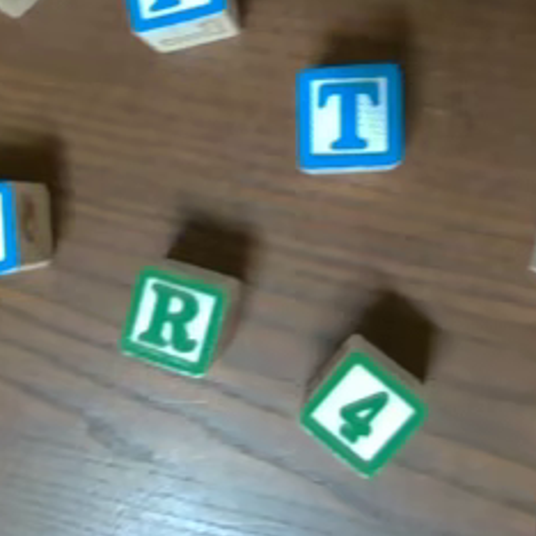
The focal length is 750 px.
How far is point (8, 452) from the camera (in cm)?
28.4
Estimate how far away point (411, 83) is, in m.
0.245
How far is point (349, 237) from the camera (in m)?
0.253
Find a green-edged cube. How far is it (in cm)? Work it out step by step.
Location: (367, 397)
Opposite edges: (322, 374), (407, 441)
Size in the image = √((407 − 322)² + (441 − 374)²) = 108 px
True size ≈ 3.2 cm
Distance from the camera = focal length × true size ÷ size in the image = 750 × 3.2 ÷ 108 = 22.2 cm
